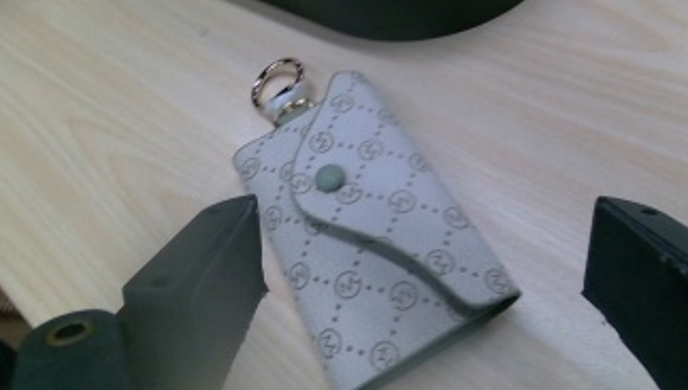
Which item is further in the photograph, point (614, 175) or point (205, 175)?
point (205, 175)

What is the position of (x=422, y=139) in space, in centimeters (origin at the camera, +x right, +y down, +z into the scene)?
(3.3, -2.3, 18.9)

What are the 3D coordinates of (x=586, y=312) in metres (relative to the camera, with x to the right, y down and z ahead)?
(0.079, 0.038, 0.143)

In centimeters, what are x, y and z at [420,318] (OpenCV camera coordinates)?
(2.3, 3.7, 13.8)

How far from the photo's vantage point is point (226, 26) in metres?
0.252

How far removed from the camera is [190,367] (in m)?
0.070

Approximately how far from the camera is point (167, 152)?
222 millimetres

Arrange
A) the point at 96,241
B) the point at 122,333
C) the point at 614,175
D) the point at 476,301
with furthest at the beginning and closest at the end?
the point at 96,241
the point at 614,175
the point at 476,301
the point at 122,333

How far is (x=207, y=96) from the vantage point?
23.2 cm

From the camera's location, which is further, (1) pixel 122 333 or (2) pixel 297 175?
(2) pixel 297 175

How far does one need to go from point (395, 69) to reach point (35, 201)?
0.591ft

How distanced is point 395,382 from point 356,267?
40mm

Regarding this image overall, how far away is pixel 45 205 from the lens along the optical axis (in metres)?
0.227

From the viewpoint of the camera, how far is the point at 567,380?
0.137m

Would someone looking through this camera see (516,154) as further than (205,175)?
No

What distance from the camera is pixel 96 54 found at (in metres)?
0.270

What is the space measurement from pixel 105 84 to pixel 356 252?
18.5cm

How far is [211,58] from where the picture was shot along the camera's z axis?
0.799ft

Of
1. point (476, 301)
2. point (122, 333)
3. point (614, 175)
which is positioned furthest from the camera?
point (614, 175)

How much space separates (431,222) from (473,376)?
5.1cm

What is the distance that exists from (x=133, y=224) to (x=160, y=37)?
11.3 cm

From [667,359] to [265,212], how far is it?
0.129 metres

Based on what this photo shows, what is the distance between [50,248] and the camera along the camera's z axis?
0.214 meters
